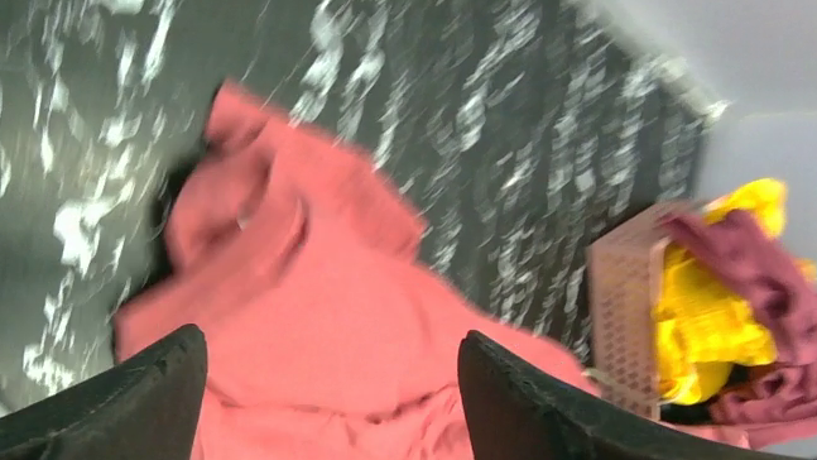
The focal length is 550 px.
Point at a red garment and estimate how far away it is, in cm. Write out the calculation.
Location: (788, 405)
Opposite edges: (736, 210), (794, 439)
Size in pixels = √((794 - 736)² + (439 - 210)²) = 236 px
True size ≈ 27.2 cm
Depth = focal length · true size / size in pixels = 550 · 27.2 / 236 = 63.4 cm
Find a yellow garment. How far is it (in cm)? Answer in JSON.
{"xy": [711, 335], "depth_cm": 58.2}
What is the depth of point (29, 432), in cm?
7.4
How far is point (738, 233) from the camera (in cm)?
60.6
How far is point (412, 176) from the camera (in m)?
0.476
